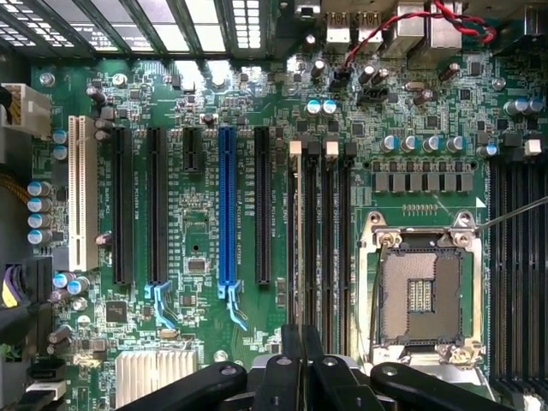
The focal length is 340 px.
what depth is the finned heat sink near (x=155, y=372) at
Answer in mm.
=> It's roughly 194 mm from the lens.
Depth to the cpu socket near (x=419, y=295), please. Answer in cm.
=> I'd estimate 20.4 cm.
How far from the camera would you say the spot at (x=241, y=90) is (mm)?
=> 201 mm or so.
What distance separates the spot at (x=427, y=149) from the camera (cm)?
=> Roughly 20.2 cm.
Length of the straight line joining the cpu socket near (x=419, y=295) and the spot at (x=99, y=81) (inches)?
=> About 9.1 in apart.
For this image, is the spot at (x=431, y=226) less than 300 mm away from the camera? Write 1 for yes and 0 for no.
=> 1
